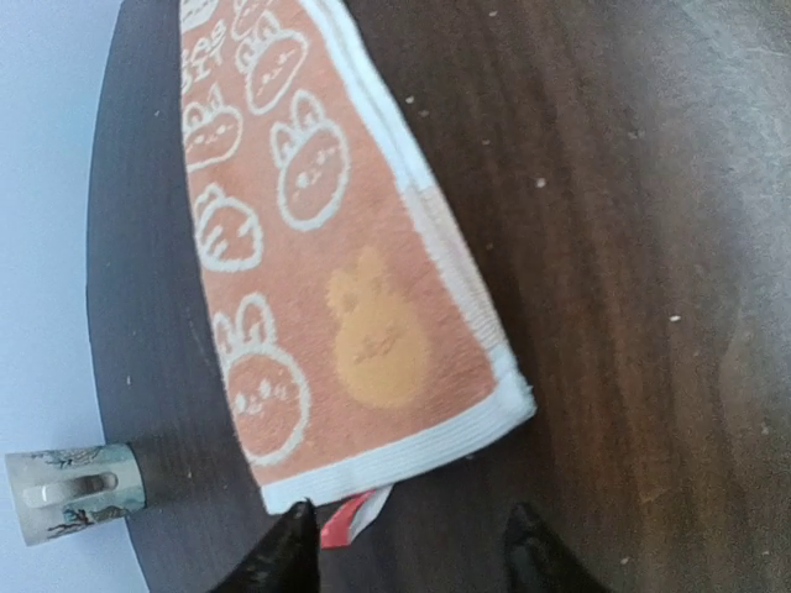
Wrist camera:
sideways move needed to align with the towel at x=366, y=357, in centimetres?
1.6 centimetres left
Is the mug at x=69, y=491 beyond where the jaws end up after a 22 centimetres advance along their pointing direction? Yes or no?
no
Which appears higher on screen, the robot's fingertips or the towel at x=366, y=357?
the towel at x=366, y=357
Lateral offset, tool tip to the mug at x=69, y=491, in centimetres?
30.7 centimetres left
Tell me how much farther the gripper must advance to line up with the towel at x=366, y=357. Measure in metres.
0.061 metres
